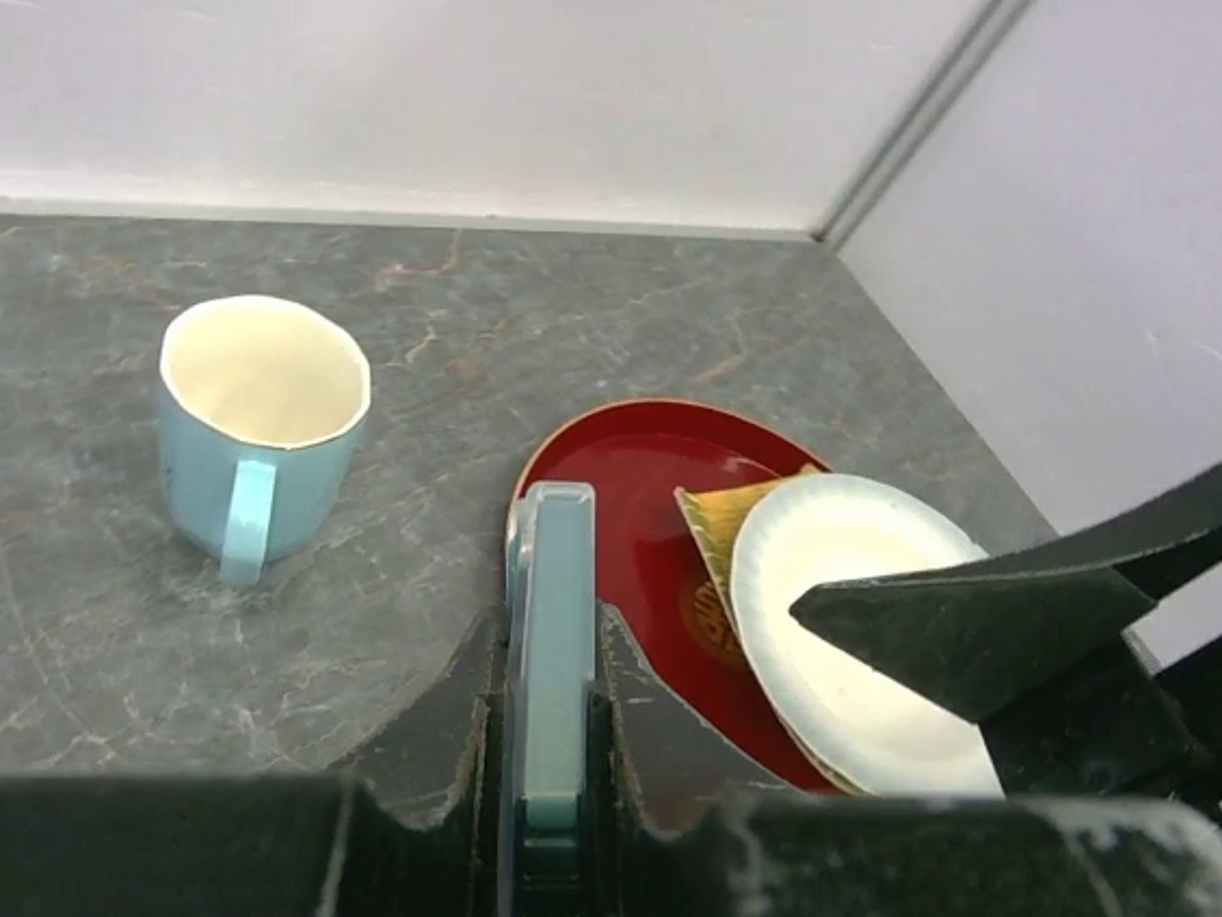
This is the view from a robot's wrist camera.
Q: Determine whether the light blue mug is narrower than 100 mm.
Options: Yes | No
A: Yes
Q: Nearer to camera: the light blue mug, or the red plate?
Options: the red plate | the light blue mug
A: the light blue mug
